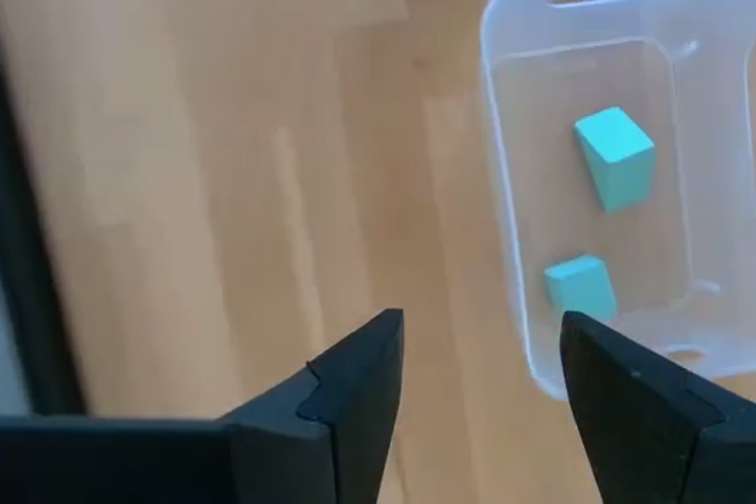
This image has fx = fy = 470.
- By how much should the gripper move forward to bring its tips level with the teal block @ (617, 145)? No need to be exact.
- Approx. 0.17 meters
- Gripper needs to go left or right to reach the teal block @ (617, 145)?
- Right
